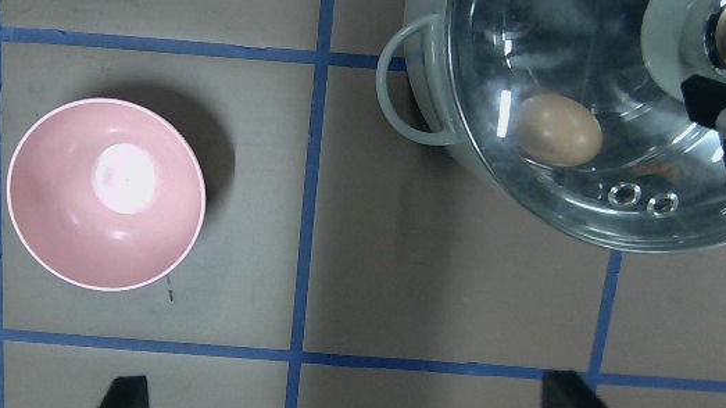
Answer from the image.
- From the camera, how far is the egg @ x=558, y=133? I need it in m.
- 0.40 meters.
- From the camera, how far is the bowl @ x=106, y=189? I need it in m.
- 0.48 meters.
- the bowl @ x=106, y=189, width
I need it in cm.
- Just about 13 centimeters.
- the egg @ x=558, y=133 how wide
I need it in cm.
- Somewhere near 5 centimeters.
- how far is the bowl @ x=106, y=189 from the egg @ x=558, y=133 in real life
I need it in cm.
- About 32 centimeters apart.
